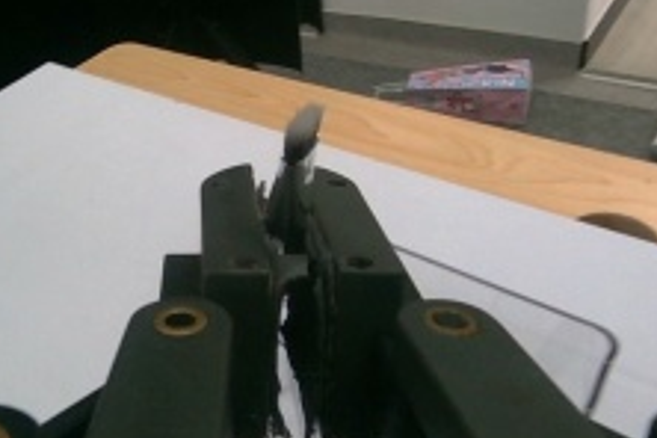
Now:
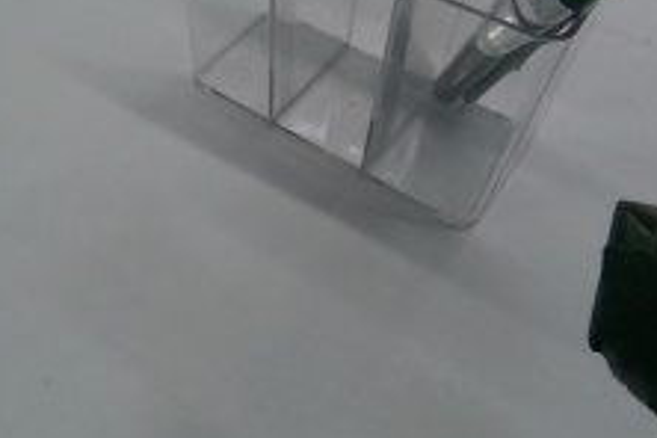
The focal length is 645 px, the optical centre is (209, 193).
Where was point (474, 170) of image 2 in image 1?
out of view
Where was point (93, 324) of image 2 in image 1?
out of view
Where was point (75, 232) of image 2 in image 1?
out of view
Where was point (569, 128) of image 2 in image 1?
out of view
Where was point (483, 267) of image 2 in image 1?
out of view
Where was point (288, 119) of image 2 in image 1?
out of view
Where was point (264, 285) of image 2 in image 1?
out of view
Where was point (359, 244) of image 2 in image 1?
out of view
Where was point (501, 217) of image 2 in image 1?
out of view
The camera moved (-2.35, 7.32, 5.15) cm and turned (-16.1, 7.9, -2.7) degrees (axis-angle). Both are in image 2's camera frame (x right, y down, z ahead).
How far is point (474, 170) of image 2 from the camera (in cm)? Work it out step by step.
Same point in image 1: out of view, so can't triangulate
Depth ≈ 19.8 cm
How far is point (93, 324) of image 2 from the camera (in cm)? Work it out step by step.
Same point in image 1: out of view, so can't triangulate
Depth ≈ 21.0 cm
